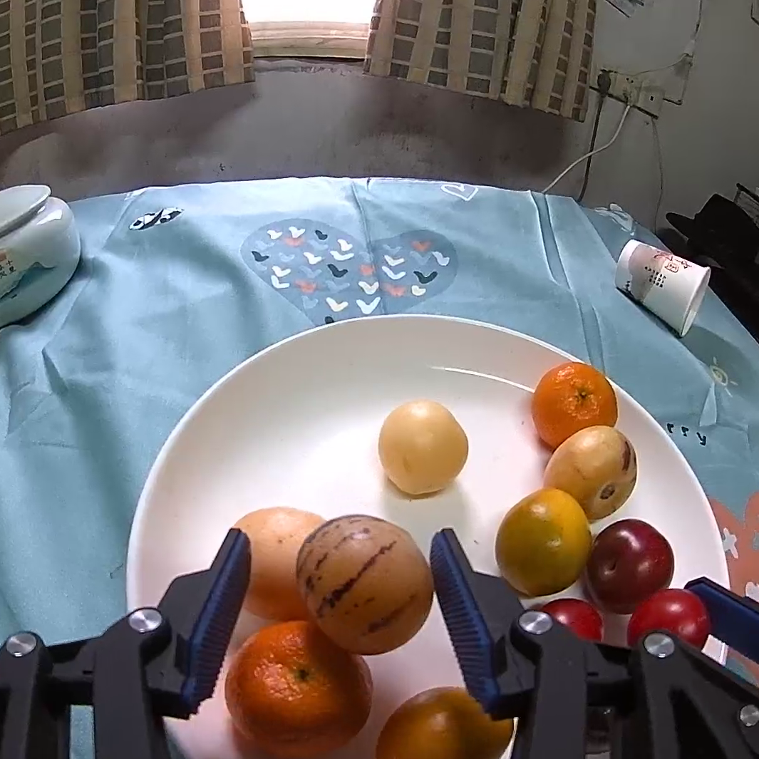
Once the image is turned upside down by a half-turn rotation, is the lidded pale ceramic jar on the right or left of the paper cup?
right
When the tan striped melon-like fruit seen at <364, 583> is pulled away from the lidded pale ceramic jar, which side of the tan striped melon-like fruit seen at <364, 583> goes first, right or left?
right
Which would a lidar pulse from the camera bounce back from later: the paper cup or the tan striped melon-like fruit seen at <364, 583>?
the paper cup
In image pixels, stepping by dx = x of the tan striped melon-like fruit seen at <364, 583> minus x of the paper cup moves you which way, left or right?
left
